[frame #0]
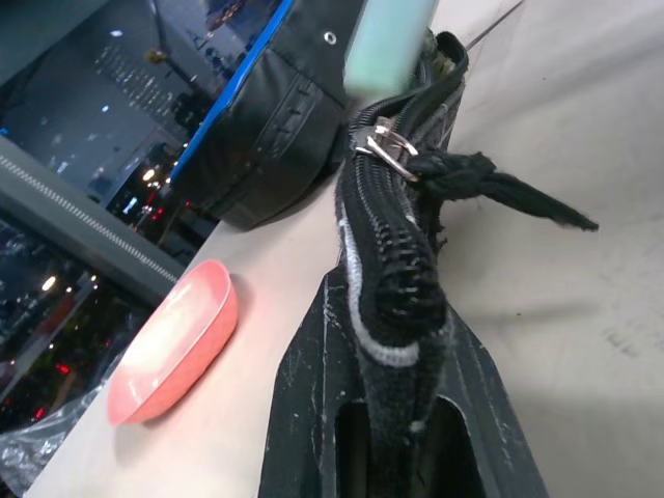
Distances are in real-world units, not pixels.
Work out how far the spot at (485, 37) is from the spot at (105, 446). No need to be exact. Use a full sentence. In the real scene, the spot at (485, 37) and the spot at (105, 446) are separated by 0.52 metres, point to point.
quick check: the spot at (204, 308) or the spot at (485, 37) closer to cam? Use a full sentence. Comparing the spot at (204, 308) and the spot at (485, 37), the smaller distance from the camera belongs to the spot at (485, 37).
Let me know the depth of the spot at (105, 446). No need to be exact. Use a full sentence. The range from the camera to the spot at (105, 446) is 0.40 metres.
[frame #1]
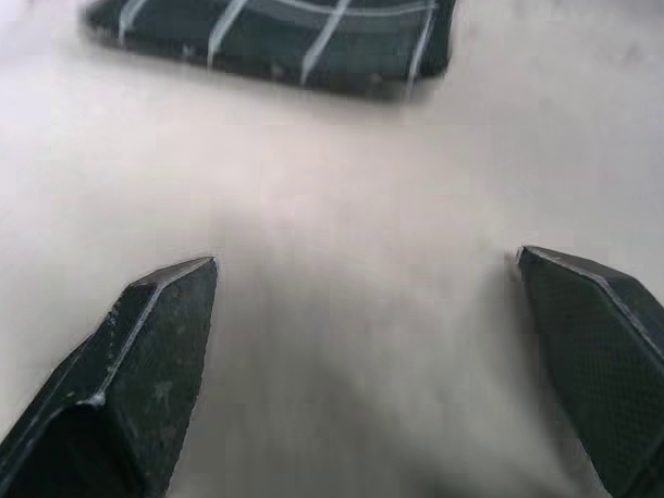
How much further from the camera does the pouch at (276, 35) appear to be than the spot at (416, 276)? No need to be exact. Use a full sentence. The range offset of the pouch at (276, 35) beyond the spot at (416, 276) is 0.04 metres.
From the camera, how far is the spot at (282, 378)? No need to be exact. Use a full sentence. Seen from the camera, the spot at (282, 378) lies at a depth of 0.09 metres.
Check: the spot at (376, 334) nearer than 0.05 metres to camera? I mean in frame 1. no
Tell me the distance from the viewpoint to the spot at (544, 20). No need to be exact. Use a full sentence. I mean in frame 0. From where the picture was taken, the spot at (544, 20) is about 0.30 metres away.
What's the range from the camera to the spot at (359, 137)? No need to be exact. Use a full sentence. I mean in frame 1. In camera coordinates, the spot at (359, 137) has a depth of 0.13 metres.
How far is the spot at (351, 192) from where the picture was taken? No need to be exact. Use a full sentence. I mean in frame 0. The camera's distance to the spot at (351, 192) comes out to 0.07 metres.
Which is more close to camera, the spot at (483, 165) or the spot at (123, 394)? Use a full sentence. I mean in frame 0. Between the spot at (483, 165) and the spot at (123, 394), the lens is nearest to the spot at (483, 165).
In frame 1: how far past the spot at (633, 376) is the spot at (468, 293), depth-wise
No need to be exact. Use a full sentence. The spot at (468, 293) is more remote from the camera than the spot at (633, 376) by 0.04 metres.
